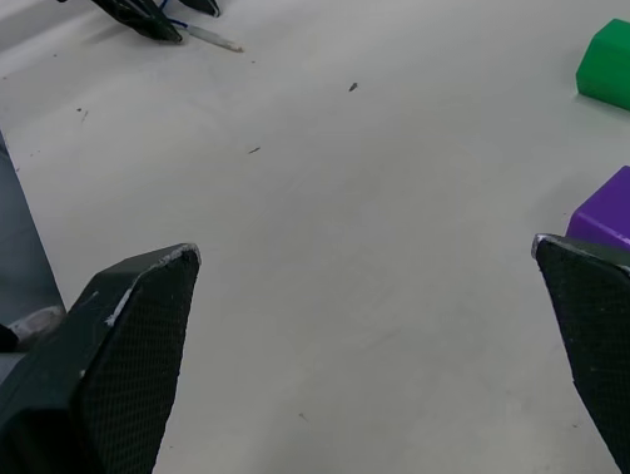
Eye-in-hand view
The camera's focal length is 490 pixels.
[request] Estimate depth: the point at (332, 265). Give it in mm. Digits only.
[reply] 179
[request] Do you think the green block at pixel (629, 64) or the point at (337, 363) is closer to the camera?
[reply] point at (337, 363)
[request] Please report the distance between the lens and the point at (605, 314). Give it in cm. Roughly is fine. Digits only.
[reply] 8
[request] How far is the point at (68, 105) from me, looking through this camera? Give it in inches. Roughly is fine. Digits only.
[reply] 11
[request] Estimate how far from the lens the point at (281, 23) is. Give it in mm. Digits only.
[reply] 305
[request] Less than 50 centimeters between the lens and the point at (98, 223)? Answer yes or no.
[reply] yes
